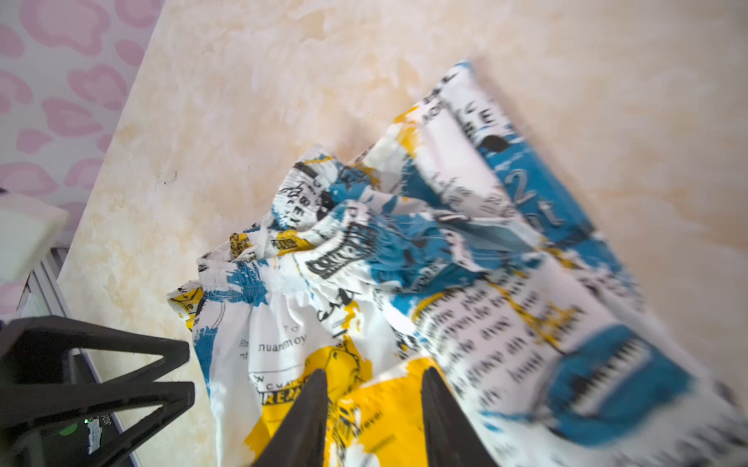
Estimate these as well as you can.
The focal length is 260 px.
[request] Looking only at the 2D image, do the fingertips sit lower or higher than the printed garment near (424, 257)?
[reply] lower
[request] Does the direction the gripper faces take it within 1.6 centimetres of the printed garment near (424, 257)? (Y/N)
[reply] N
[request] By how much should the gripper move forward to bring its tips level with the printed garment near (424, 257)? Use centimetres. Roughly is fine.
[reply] 6 centimetres
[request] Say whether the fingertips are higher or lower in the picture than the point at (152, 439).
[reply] higher
